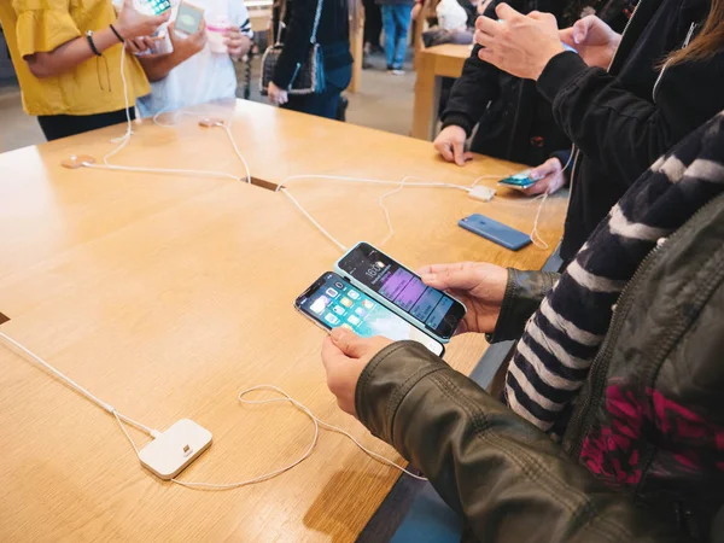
**What distance separates pixel <286, 425> from the camera?
(A) 10.0 in
(B) 102.6 in
(C) 21.8 in
(D) 47.3 in**
(C) 21.8 in

**distance from camera to pixel <659, 128>?
(A) 14.3 in
(B) 24.2 in
(C) 8.5 in
(D) 5.0 in**
(B) 24.2 in

**Tell me the distance from the camera to the phone held in hand seen at <356, 313>.
(A) 45.2 in
(B) 167.5 in
(C) 87.1 in
(D) 23.5 in**
(D) 23.5 in

